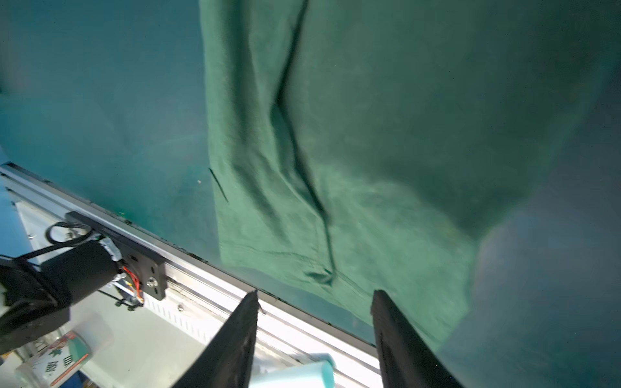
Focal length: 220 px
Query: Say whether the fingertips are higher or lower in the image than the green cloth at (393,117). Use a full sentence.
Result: In the image, the fingertips appear lower than the green cloth at (393,117).
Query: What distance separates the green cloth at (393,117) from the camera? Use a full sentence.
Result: The camera sees the green cloth at (393,117) at a depth of 13.7 centimeters.
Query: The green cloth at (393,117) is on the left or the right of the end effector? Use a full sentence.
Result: Compared with the jaws, the green cloth at (393,117) is off to the right.
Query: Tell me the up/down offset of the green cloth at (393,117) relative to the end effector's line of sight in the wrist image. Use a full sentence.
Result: Looking through the wrist camera, the vertical separation between the gripper's forward line and the green cloth at (393,117) is 6.1 centimeters up.
